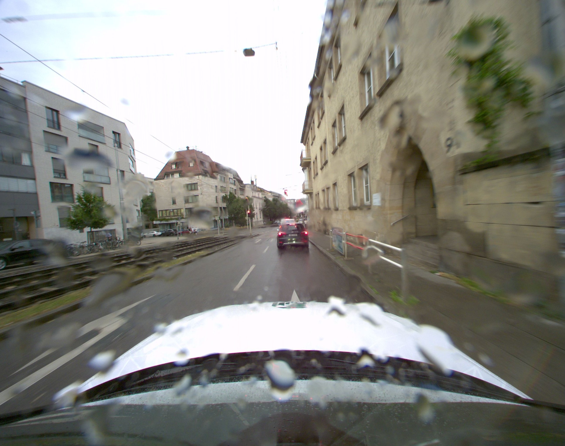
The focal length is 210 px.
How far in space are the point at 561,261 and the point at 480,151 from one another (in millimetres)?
2350

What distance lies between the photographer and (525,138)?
13.4 ft

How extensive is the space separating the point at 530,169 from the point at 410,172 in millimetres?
4418

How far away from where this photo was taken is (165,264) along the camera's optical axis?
323 inches

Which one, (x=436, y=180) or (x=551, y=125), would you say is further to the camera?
(x=436, y=180)

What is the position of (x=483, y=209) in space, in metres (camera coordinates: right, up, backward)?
(3.46, 0.22, -3.72)

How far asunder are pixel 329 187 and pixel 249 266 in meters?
11.1

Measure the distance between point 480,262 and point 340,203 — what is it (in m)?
9.95

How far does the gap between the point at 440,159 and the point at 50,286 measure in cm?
1121

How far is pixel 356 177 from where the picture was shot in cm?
1021

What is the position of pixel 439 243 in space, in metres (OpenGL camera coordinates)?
(3.51, -0.49, -4.86)

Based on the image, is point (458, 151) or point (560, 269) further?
point (458, 151)

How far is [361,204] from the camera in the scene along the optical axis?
9969 mm

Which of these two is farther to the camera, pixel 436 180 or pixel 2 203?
pixel 2 203

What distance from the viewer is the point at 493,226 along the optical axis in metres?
3.54

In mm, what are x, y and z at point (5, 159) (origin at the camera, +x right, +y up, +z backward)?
(-31974, 6960, -24071)

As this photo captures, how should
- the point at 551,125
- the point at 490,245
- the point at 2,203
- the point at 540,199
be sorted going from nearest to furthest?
the point at 551,125 → the point at 540,199 → the point at 490,245 → the point at 2,203

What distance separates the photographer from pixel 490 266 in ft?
11.9

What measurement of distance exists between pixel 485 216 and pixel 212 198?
202 ft

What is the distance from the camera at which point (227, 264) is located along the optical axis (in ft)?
25.7

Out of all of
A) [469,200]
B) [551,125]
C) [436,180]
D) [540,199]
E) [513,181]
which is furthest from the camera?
[436,180]

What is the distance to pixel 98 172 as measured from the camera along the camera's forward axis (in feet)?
96.8

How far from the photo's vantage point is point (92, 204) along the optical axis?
20973 millimetres
